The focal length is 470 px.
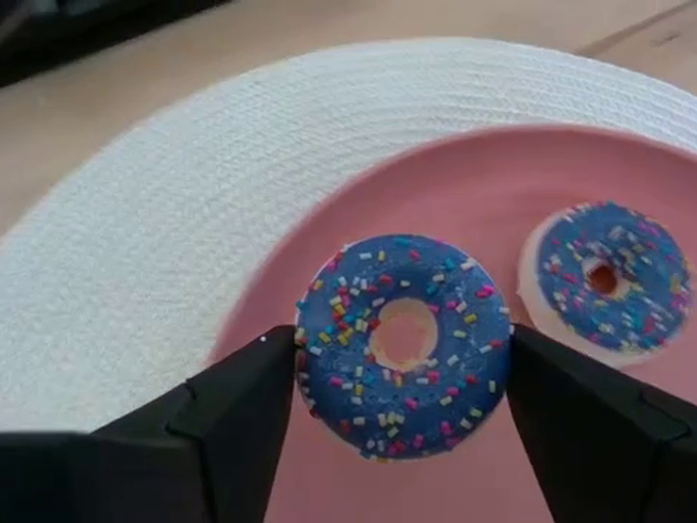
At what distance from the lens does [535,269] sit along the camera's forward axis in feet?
0.464

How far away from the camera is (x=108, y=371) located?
0.507 feet

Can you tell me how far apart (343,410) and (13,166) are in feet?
0.575

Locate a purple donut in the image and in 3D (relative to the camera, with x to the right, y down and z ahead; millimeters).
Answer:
(402,342), at (12, 17, 99)

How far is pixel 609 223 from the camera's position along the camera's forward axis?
14.6 centimetres

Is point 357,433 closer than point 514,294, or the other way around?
point 357,433

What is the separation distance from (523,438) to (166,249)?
13.2 cm

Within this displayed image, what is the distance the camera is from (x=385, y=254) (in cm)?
10.2

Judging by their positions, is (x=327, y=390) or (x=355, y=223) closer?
(x=327, y=390)

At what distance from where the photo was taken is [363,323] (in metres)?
0.099

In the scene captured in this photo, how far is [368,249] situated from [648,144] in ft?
0.346

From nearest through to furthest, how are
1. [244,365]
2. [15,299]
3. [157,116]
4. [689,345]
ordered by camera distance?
[244,365], [689,345], [15,299], [157,116]

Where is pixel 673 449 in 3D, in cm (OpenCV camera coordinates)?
(3.9, 2.3, 5.5)

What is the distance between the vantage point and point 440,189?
148mm

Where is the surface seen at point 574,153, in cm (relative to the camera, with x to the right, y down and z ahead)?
(7.3, -3.5, 14.9)

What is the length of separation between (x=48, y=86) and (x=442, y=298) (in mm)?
196

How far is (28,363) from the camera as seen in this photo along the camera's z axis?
6.20 inches

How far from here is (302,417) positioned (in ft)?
0.429
